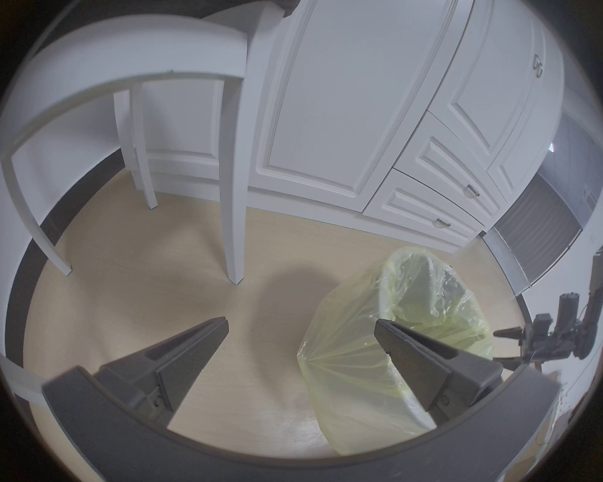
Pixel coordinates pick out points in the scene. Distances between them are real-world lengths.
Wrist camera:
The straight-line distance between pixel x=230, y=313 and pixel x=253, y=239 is 21 cm.
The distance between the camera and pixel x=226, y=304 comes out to 30 cm.
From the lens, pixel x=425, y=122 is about 29 cm away.
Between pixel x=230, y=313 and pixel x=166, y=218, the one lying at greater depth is pixel x=166, y=218.
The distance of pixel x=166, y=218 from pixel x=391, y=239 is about 81 cm.
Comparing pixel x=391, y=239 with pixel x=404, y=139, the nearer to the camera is pixel x=404, y=139.
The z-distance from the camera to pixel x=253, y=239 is 44 cm.
